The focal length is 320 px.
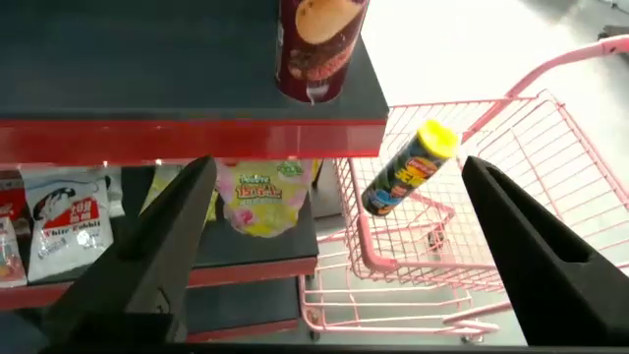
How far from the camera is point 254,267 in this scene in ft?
2.074

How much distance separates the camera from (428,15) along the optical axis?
7.598ft

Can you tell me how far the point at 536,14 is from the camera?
2.580m

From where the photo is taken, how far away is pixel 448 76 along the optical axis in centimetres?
197.6

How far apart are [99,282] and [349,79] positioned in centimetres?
28.9

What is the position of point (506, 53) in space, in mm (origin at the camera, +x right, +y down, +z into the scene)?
(1334, -861, 2215)

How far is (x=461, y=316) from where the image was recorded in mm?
710

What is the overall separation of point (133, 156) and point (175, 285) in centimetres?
22.4

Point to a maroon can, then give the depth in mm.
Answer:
(316, 44), 242 mm

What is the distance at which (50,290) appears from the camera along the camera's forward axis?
1.829 feet

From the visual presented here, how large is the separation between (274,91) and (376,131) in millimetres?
102

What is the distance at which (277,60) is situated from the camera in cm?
27.8

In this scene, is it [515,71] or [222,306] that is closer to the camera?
[222,306]

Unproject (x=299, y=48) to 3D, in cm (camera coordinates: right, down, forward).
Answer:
(-1.1, -10.0, 24.9)

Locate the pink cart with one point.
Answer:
(454, 248)

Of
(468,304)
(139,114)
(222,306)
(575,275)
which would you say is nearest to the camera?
(575,275)

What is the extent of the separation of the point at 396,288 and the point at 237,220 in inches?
29.91

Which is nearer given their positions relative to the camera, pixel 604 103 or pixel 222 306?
pixel 222 306

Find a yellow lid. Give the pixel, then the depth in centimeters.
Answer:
(438,139), 46.6 centimeters

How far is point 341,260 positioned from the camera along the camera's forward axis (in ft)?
3.903
